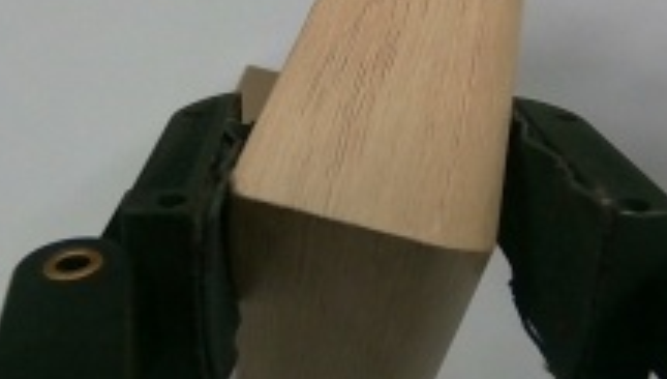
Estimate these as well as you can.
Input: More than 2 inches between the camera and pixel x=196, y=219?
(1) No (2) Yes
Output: 2
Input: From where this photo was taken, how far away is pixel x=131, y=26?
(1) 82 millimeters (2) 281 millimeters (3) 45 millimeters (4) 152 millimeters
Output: 2
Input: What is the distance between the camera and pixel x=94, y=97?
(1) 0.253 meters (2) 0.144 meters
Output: 1
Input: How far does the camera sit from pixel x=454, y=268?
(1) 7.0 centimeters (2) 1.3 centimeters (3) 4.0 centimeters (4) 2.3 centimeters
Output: 1
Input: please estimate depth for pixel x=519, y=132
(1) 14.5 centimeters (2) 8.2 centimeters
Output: 2
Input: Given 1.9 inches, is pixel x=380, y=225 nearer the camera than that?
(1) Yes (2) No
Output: 2
